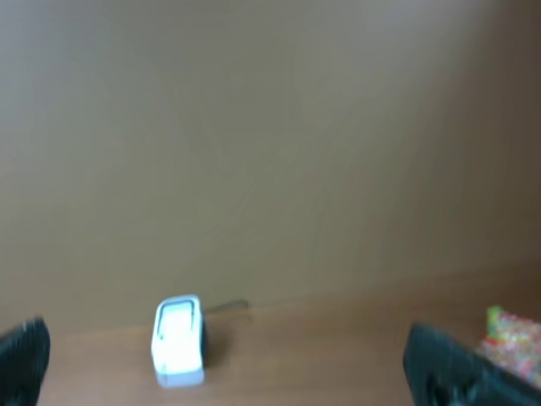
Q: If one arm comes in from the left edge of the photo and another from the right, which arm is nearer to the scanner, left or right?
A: left
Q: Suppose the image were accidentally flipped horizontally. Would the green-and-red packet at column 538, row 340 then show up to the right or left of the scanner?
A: left
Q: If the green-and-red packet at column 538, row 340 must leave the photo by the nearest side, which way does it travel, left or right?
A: right
